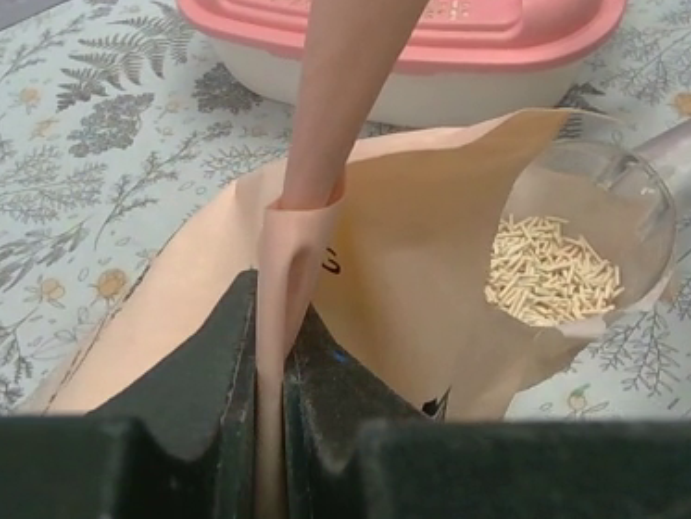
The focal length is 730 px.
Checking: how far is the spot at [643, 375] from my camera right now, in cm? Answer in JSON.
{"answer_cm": 36.4}
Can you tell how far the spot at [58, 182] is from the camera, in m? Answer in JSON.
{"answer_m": 0.472}
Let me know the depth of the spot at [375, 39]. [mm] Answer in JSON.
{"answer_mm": 86}
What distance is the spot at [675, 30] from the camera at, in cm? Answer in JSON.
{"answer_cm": 51.7}
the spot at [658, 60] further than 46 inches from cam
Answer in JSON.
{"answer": false}
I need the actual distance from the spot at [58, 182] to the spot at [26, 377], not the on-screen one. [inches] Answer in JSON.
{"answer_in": 5.8}
